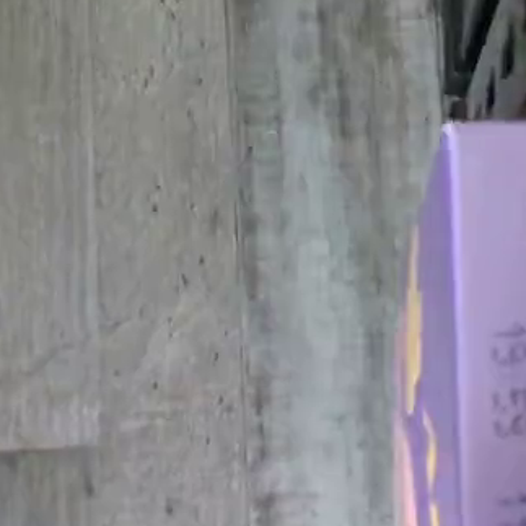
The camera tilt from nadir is 8°.
